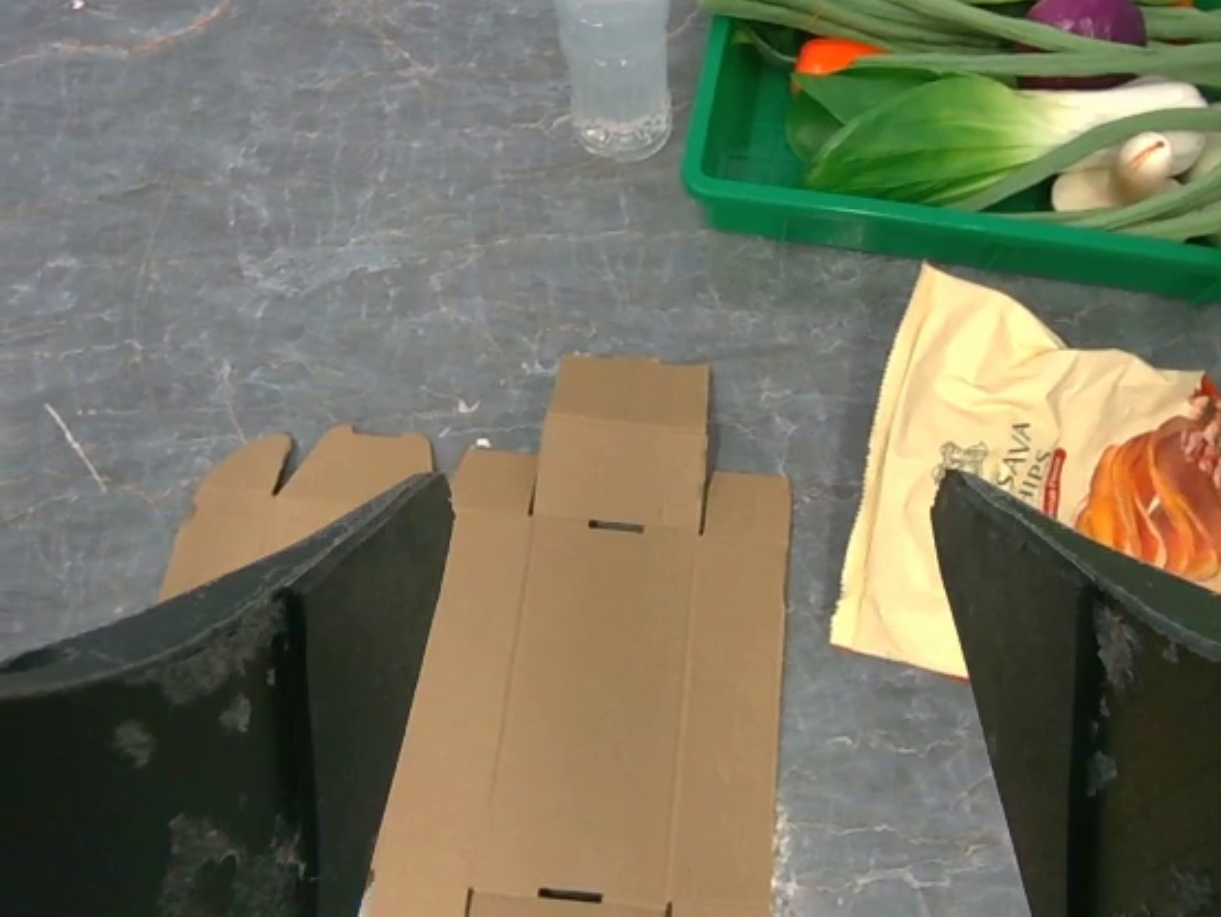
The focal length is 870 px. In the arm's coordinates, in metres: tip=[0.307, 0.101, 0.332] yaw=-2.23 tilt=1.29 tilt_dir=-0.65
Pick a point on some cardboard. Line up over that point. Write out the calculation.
Cardboard: pixel (585, 772)
Spot straight below the gripper: (699, 672)
Error right in the picture ≈ -0.057 m
Error up in the picture ≈ -0.048 m
Picture right, in the arm's axes = (cos(yaw), sin(yaw)) = (cos(-2.23), sin(-2.23)) = (-0.612, -0.790)
Picture up, in the arm's axes = (-sin(yaw), cos(yaw)) = (0.790, -0.612)
Move = error right × picture right + error up × picture up = -0.057 × (-0.612, -0.790) + (-0.048) × (0.790, -0.612) = (-0.003, 0.074) m
Target = tip + move = (0.307, 0.101) + (-0.003, 0.074) = (0.304, 0.175) m
Distance to move = √((-0.003)² + 0.074²) = 0.074 m
Lined up before moving (within 0.02 m)? 0.074 ≥ 0.02, so no
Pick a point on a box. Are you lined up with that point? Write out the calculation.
Box: pixel (746, 146)
Spot straight below the gripper: (699, 672)
Error right in the picture ≈ 0.032 m
Error up in the picture ≈ 0.322 m
Picture right, in the arm's axes = (cos(yaw), sin(yaw)) = (cos(-2.23), sin(-2.23)) = (-0.612, -0.790)
Picture up, in the arm's axes = (-sin(yaw), cos(yaw)) = (0.790, -0.612)
Move = error right × picture right + error up × picture up = 0.032 × (-0.612, -0.790) + 0.322 × (0.790, -0.612) = (0.235, -0.222) m
Target = tip + move = (0.307, 0.101) + (0.235, -0.222) = (0.542, -0.121) m
Distance to move = √(0.235² + (-0.222)²) = 0.323 m
Lined up (within 0.02 m)? 0.323 ≥ 0.02, so no
